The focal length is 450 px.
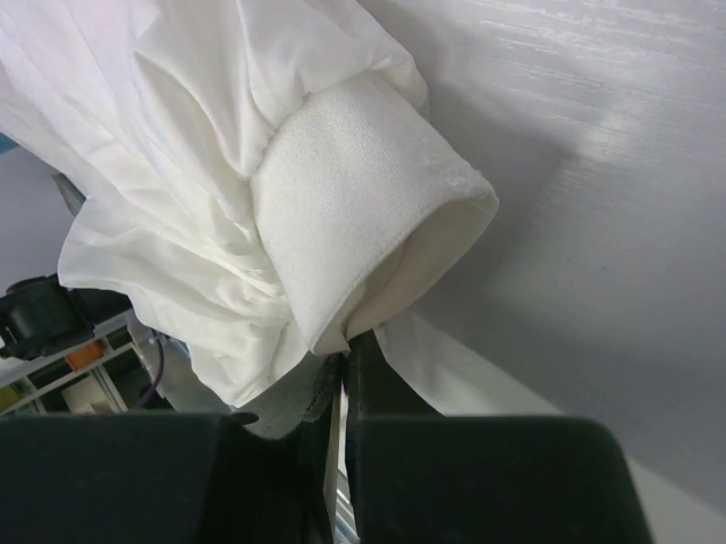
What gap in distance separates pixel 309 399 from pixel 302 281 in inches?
1.41

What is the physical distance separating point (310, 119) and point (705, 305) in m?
0.090

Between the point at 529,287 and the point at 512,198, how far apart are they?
24mm

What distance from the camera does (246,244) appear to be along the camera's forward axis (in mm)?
135

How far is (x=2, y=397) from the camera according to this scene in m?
2.341

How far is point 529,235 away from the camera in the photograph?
0.351ft

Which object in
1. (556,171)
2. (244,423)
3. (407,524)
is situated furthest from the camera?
(556,171)

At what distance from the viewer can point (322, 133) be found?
0.336 feet

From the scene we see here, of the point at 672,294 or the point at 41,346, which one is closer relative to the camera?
the point at 672,294

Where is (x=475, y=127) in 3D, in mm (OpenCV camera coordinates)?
(26, -34, 104)

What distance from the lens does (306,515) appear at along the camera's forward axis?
6.3cm

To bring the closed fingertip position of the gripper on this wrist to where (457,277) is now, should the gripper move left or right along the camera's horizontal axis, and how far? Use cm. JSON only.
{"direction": "right", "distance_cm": 3.2}

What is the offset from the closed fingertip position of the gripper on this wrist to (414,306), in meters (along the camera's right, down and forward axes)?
(0.022, -0.008, 0.006)

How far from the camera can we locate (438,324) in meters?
0.150

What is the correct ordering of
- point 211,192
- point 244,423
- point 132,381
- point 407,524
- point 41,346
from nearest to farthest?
1. point 407,524
2. point 244,423
3. point 211,192
4. point 41,346
5. point 132,381

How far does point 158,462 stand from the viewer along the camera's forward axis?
0.032 meters

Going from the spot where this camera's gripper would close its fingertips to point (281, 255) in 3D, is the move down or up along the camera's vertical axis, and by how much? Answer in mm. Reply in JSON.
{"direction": "up", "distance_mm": 24}

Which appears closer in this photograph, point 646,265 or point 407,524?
point 407,524

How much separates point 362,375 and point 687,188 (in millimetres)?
71

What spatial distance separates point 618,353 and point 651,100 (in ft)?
0.184

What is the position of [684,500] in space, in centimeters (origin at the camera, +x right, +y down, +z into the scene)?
(7.7, 5.5, 10.8)

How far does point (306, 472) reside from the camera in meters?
0.050

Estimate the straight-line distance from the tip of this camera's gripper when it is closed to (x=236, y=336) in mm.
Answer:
49

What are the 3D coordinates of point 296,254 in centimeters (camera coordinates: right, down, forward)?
(-1.7, -0.5, 11.3)

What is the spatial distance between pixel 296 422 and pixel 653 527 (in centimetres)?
11.0

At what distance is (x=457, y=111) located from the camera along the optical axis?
0.106 m

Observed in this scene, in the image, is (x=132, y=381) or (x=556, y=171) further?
(x=132, y=381)
